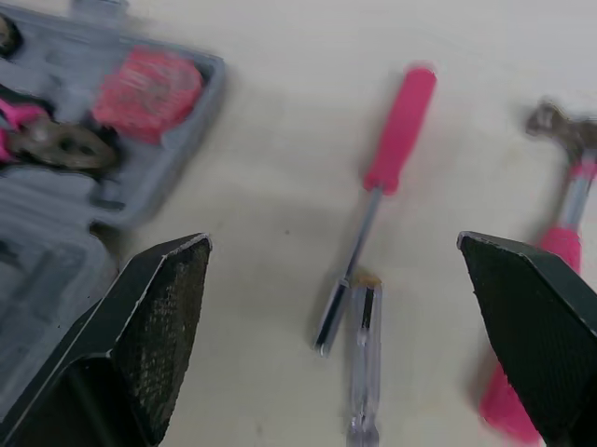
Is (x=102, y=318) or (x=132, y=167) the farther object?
(x=132, y=167)

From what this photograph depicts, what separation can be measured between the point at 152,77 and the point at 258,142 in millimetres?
71

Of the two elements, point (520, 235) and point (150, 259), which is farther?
point (520, 235)

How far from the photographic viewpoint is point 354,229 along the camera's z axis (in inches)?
7.61

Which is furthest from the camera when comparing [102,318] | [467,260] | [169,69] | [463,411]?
[169,69]

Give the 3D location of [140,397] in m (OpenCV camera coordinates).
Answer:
(-0.026, 0.029, 0.060)

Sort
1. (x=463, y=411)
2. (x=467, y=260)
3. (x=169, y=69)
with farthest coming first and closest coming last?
(x=169, y=69) > (x=463, y=411) > (x=467, y=260)

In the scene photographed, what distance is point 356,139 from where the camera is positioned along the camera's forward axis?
217 millimetres

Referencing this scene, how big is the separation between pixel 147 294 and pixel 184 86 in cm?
17.3

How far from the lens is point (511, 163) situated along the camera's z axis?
0.672ft

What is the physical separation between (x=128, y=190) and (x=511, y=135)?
0.22m

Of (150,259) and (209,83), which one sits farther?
(209,83)

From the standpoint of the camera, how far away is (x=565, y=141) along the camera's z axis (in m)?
0.21

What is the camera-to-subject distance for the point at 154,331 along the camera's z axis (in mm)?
65

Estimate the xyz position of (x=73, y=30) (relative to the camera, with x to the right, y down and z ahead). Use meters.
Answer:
(-0.151, -0.126, 0.243)

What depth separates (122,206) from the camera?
18.8 cm

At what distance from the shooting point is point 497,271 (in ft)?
0.27

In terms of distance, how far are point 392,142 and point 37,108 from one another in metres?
0.21

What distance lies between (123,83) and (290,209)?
0.12 metres

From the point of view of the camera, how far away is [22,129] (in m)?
0.20

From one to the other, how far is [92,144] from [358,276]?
0.16m

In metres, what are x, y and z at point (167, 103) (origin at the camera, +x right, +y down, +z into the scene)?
(-0.073, -0.064, 0.201)

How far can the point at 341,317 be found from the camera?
16.9cm
